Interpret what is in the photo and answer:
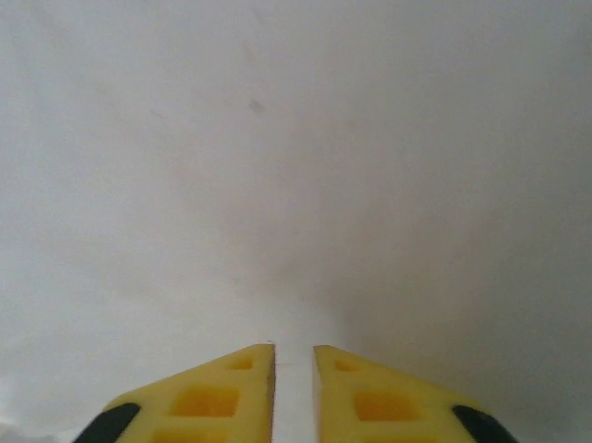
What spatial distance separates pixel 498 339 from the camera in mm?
92

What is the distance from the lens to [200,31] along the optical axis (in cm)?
9.3

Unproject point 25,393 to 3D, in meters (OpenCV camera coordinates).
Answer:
(-0.141, 0.089, 0.197)

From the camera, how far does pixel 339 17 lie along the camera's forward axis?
0.08 m

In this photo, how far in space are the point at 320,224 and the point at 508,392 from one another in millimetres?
62

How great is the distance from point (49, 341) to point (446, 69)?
18.6 cm

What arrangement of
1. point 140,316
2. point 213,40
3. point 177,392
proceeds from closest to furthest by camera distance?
1. point 177,392
2. point 213,40
3. point 140,316

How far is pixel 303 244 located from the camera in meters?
0.10

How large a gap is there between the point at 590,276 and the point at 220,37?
0.10m

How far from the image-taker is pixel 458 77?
76 millimetres

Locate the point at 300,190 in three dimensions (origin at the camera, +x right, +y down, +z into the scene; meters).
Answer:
(0.001, -0.008, 0.098)

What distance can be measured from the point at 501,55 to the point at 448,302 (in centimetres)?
5.4

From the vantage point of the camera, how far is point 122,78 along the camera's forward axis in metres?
0.11

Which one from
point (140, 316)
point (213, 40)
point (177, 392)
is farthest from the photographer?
point (140, 316)

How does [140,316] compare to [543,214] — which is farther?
[140,316]

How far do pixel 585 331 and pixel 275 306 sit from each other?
0.245ft

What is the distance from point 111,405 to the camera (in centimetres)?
6.4

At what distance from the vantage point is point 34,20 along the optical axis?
0.11 m

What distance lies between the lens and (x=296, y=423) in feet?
0.42

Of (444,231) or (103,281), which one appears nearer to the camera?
(444,231)

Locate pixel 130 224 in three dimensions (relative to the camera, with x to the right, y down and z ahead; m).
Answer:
(-0.053, 0.001, 0.124)

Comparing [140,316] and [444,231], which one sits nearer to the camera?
[444,231]

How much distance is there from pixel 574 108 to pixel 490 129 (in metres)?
0.01
